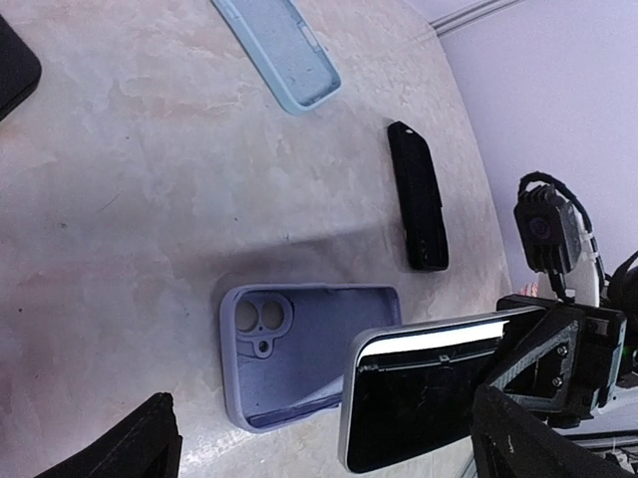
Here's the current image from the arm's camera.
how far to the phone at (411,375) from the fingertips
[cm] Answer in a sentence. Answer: The phone at (411,375) is located 6.2 cm from the end effector's fingertips.
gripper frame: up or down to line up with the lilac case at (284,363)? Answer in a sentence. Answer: In the gripper frame, the vertical direction toward the lilac case at (284,363) is down.
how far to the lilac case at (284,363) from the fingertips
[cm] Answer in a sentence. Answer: The lilac case at (284,363) is located 9.5 cm from the end effector's fingertips.
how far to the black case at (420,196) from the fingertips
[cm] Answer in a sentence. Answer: The black case at (420,196) is located 28.8 cm from the end effector's fingertips.
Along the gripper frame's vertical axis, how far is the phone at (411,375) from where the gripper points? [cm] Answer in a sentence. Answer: The gripper's vertical error to the phone at (411,375), expressed in its own frame, is 2.9 cm down.
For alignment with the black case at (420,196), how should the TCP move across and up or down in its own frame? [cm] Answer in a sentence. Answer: The alignment correction needed for the black case at (420,196) in gripper coordinates is 10.2 cm to the right and 2.6 cm down.
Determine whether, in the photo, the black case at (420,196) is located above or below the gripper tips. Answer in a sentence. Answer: The black case at (420,196) appears above the gripper tips in the photo.
